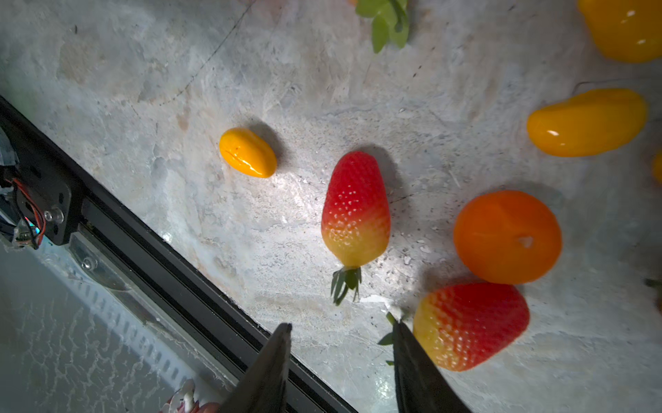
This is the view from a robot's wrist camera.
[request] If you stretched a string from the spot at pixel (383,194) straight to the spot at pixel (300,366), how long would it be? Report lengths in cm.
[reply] The spot at pixel (383,194) and the spot at pixel (300,366) are 15.0 cm apart.
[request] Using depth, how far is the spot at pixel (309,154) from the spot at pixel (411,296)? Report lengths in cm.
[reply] The vector from the spot at pixel (309,154) to the spot at pixel (411,296) has a length of 11.0 cm.
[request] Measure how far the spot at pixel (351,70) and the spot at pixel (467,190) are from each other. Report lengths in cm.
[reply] Straight-line distance, the spot at pixel (351,70) to the spot at pixel (467,190): 9.3 cm.
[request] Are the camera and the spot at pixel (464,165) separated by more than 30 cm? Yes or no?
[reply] No.
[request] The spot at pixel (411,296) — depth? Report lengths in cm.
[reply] The depth of the spot at pixel (411,296) is 15.3 cm.
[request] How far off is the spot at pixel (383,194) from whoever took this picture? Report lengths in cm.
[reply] In this image, the depth of the spot at pixel (383,194) is roughly 12.8 cm.
